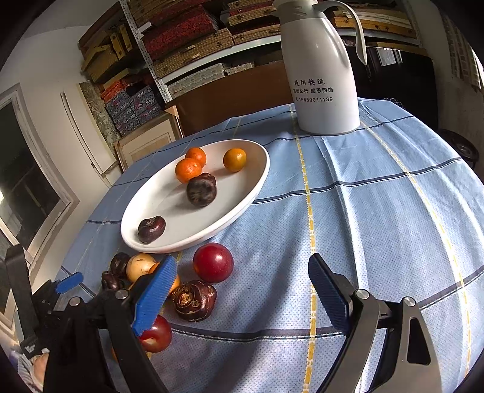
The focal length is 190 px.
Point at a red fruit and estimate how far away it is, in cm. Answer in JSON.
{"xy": [213, 262], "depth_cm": 15.9}
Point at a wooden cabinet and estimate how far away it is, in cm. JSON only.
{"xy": [145, 142], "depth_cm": 117.3}
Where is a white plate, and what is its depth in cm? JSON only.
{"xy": [242, 209], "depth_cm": 19.2}
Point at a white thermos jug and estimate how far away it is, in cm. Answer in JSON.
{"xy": [321, 76], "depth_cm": 24.2}
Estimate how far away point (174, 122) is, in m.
1.079
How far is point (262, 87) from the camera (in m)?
0.946
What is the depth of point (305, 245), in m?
0.172
